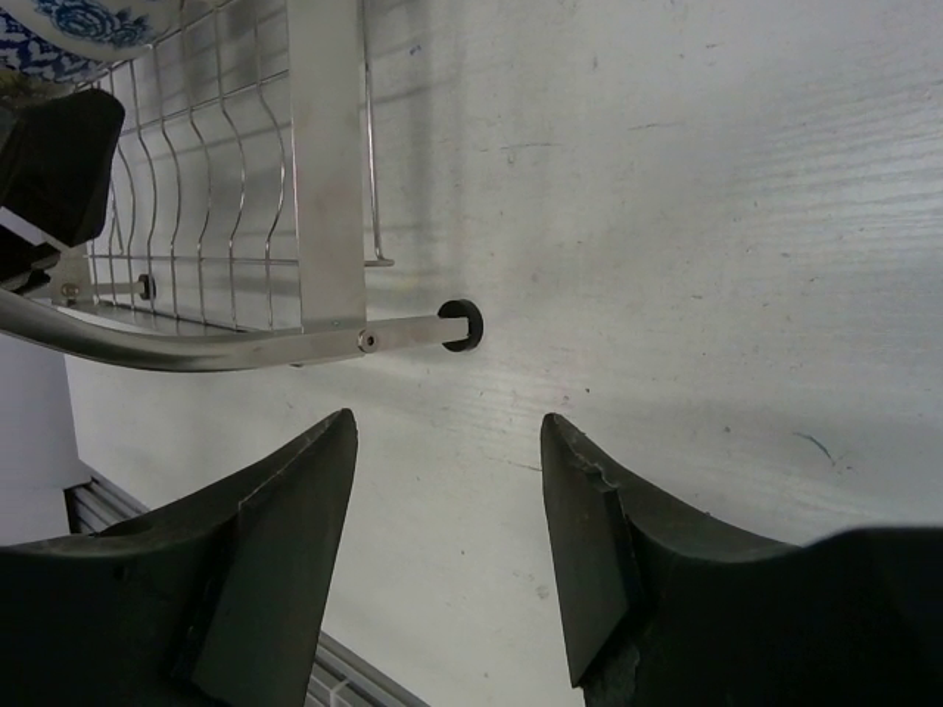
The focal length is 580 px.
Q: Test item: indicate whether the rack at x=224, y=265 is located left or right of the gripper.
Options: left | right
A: left
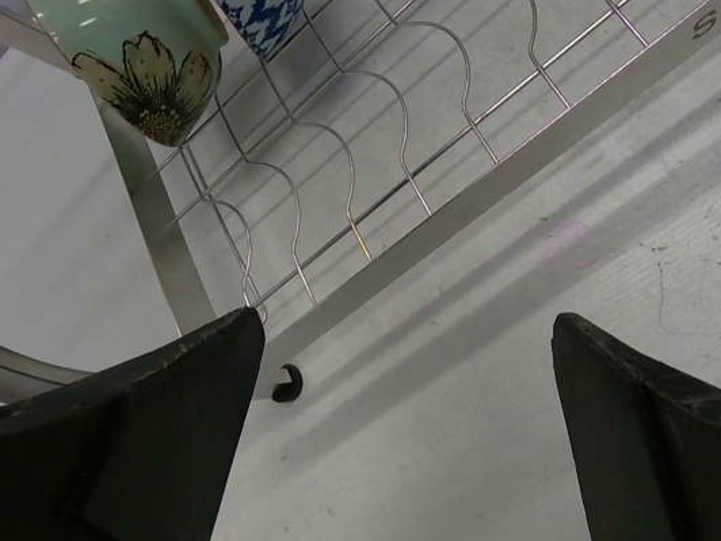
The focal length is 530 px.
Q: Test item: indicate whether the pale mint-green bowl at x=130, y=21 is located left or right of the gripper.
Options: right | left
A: left
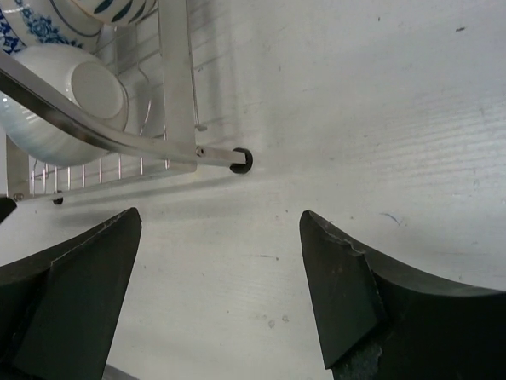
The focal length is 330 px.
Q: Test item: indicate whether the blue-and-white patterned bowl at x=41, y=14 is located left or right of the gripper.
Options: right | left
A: left
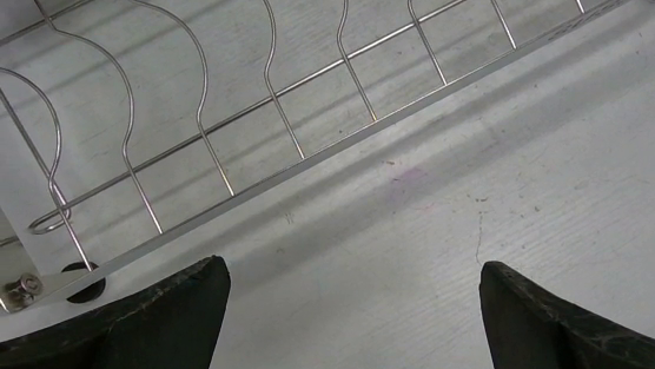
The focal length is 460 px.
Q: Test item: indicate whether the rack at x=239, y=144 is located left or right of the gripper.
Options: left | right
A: left
